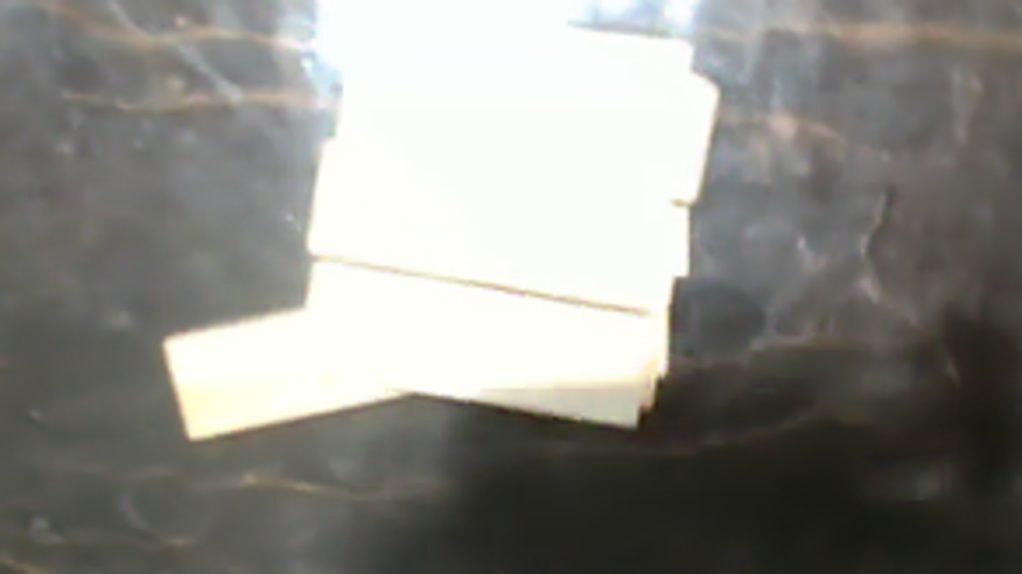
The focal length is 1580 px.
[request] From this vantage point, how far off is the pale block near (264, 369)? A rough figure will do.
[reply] About 37 centimetres
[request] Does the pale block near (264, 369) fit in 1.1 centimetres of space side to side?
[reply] Nope
